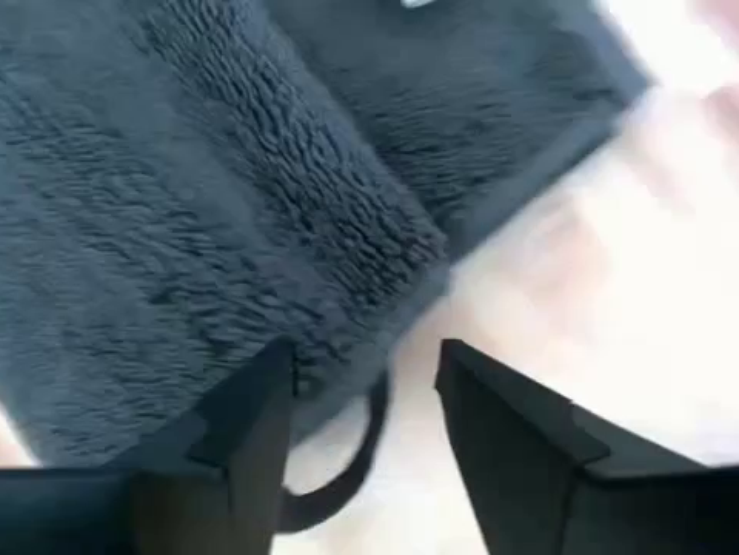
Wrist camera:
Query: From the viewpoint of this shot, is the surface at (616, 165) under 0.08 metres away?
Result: no
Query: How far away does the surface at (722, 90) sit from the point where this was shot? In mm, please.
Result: Maybe 152 millimetres.
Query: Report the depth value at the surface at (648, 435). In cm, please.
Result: The surface at (648, 435) sits about 15.9 centimetres away.
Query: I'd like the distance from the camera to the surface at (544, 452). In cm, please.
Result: Depth: 6.8 centimetres.
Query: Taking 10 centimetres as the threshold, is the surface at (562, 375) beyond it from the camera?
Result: yes
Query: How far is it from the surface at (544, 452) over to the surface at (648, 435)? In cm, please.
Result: Estimated: 11.3 centimetres.
